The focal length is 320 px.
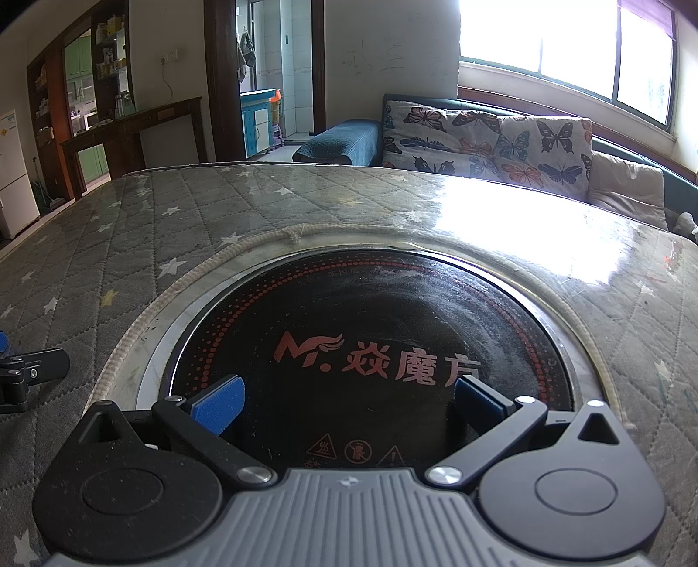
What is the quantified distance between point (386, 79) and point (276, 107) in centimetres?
212.3

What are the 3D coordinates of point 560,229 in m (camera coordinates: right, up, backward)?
(0.243, 0.074, -0.318)

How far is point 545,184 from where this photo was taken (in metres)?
1.38

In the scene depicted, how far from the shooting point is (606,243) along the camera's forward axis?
0.30m

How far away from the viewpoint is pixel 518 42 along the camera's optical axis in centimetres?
169.3

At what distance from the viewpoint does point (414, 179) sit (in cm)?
41.8

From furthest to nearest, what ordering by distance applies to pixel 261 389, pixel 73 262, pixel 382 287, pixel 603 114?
pixel 603 114 > pixel 73 262 > pixel 382 287 > pixel 261 389

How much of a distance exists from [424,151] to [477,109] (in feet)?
1.41

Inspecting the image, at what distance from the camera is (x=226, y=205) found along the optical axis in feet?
1.11

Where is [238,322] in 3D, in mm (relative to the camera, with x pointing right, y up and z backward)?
(-70, -19, -193)

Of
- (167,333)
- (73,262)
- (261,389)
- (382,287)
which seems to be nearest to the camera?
(261,389)

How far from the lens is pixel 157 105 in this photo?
1.88m

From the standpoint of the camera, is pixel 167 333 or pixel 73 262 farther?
pixel 73 262

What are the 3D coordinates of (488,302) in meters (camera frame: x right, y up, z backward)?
(0.096, -0.007, -0.215)

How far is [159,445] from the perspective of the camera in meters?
0.07

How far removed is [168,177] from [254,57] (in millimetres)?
3641

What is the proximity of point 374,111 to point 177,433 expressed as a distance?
1.96 meters

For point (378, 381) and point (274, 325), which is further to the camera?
point (274, 325)

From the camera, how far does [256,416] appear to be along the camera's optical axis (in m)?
0.14

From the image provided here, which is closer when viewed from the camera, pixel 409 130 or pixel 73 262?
pixel 73 262

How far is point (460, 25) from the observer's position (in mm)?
1283

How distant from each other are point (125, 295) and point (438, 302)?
0.768 feet

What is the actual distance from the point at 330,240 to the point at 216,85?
222.8 cm
